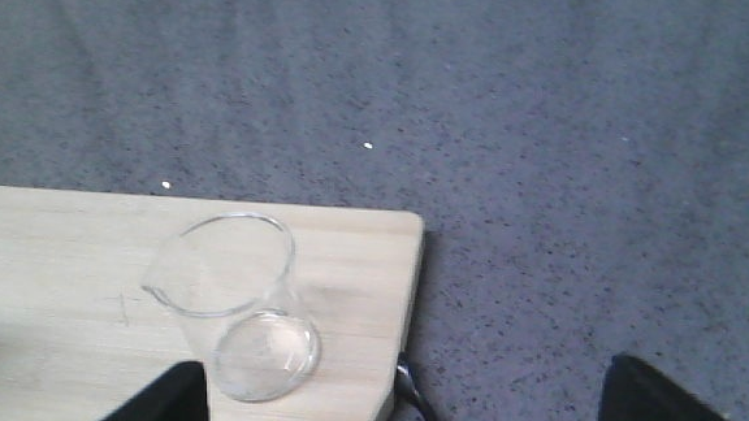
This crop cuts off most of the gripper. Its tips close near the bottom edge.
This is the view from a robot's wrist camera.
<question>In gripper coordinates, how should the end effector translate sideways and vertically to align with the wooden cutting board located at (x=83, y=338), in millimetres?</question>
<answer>Move 140 mm left and 69 mm down.</answer>
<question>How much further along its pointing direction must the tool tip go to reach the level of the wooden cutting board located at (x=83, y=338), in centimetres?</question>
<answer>14.5 cm or so.</answer>
